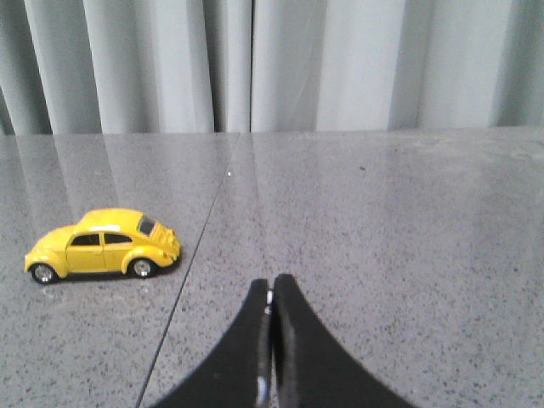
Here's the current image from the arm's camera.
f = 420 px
Prompt: how much distance between gripper fingers and the yellow beetle
A) 0.46 metres
B) 0.21 metres
Response: B

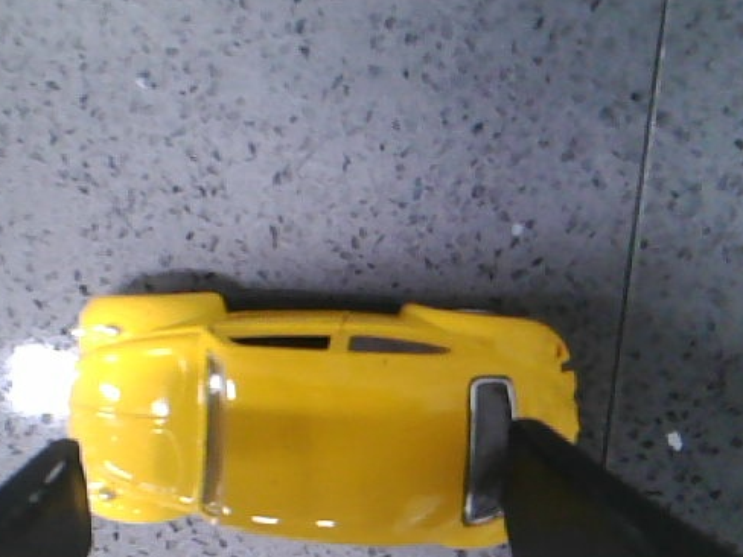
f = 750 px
Prompt: how much distance between gripper fingers and the yellow beetle
(in m) Roughly is fine.
Response: 0.02 metres.

